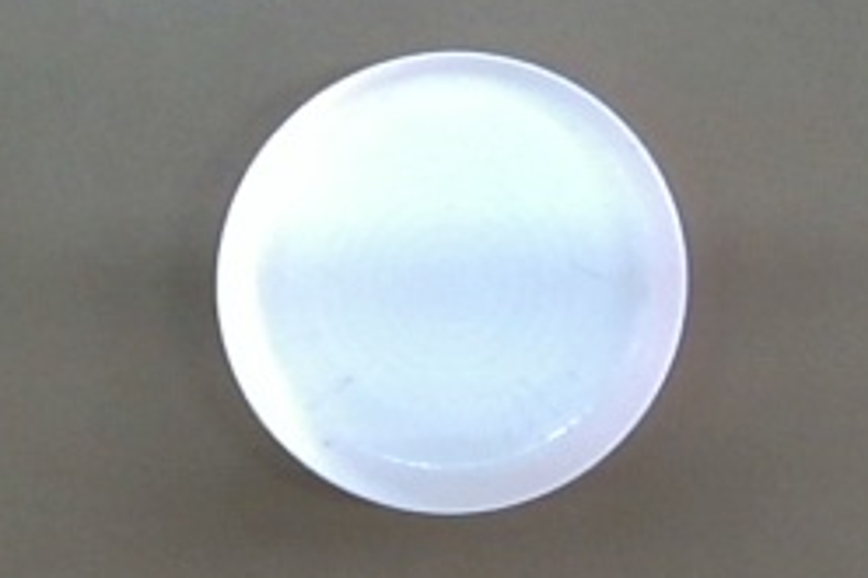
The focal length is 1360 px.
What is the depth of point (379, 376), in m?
0.558
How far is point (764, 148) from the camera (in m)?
0.538
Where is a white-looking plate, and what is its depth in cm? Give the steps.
Pixel: (453, 239)
Opposite edges: (218, 283), (684, 283)
Span in the image = 684 - 218 = 466 px
True span: about 18.5 cm
Depth = focal length * true span / span in the image = 1360 * 18.5 / 466 = 54.0 cm
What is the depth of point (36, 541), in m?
0.578
